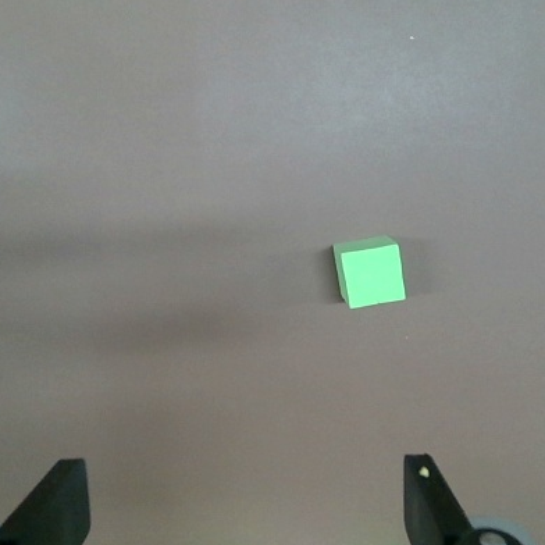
Question: Is the green cube at pixel [367, 264] too wide to go between the gripper's fingers at their full opening of 3 centimetres? (Y/N)
Answer: Y.

Question: Determine whether the green cube at pixel [367, 264] must move left or right to become horizontally centred in the image.
Answer: Left.

